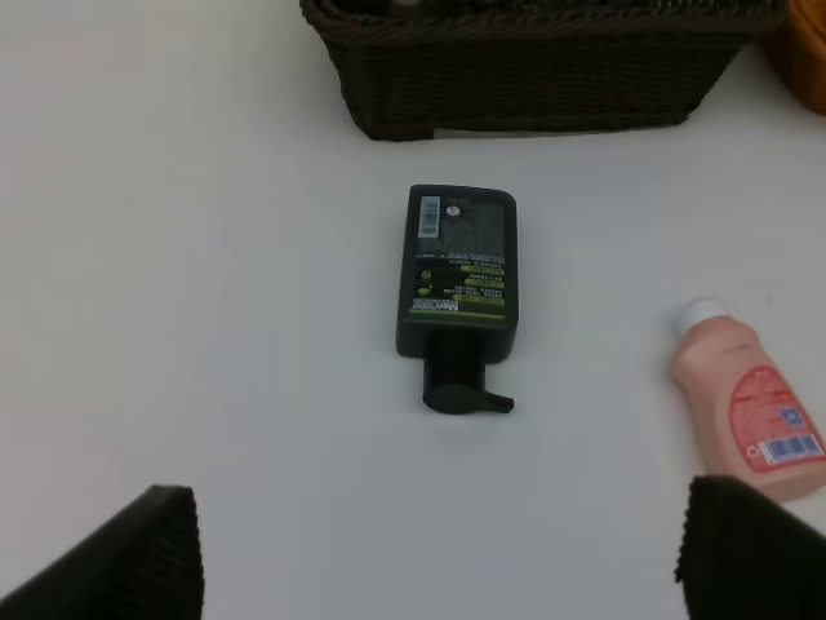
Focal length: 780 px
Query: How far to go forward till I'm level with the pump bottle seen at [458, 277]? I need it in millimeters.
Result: About 291 millimeters.
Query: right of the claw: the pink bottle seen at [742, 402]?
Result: Yes.
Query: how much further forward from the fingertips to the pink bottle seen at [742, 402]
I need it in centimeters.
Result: Approx. 23.7 centimeters.
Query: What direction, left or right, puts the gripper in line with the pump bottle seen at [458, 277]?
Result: I'm going with right.
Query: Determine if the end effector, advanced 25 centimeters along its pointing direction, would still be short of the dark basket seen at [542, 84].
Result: Yes.
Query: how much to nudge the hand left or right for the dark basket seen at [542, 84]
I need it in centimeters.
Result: It comes to 7.6 centimeters to the right.
